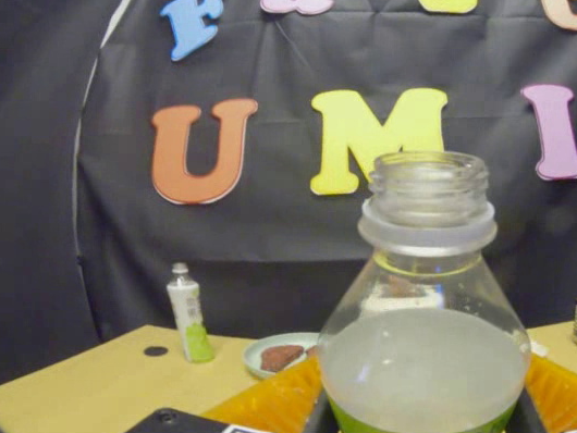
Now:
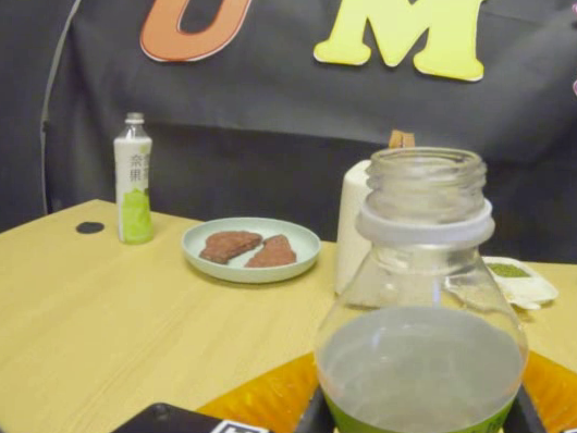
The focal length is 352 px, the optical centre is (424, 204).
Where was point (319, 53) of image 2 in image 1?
[316, 187]
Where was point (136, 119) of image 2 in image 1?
[181, 269]
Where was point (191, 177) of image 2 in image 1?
[232, 305]
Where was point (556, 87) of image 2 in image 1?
[522, 175]
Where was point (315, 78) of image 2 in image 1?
[317, 210]
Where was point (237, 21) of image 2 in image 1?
[238, 162]
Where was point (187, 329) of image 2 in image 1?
hidden
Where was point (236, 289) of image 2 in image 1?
hidden
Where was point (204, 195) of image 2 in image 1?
[246, 318]
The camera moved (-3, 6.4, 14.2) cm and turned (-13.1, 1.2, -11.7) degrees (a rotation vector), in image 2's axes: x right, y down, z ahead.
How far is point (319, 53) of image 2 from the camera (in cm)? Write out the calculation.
Match in image 1: (316, 187)
Lens distortion: too large to triangulate
Depth by eye ≈ 61.5 cm
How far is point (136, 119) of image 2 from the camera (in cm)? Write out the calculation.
Match in image 1: (181, 269)
Lens distortion: too large to triangulate
Depth by eye ≈ 38.5 cm
